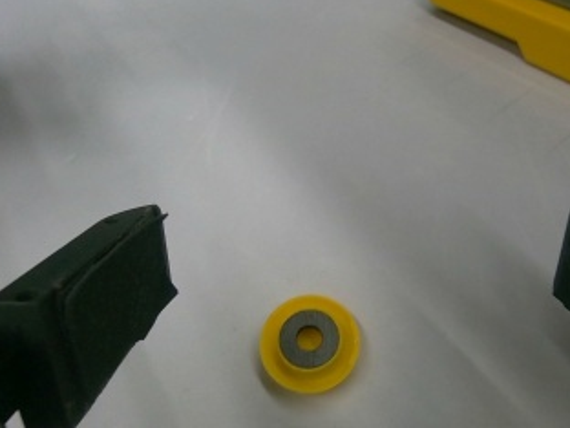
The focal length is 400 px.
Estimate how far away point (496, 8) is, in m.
0.205
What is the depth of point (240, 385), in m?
0.117
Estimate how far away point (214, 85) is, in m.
0.208
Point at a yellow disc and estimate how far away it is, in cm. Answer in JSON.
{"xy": [316, 379], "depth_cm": 11.1}
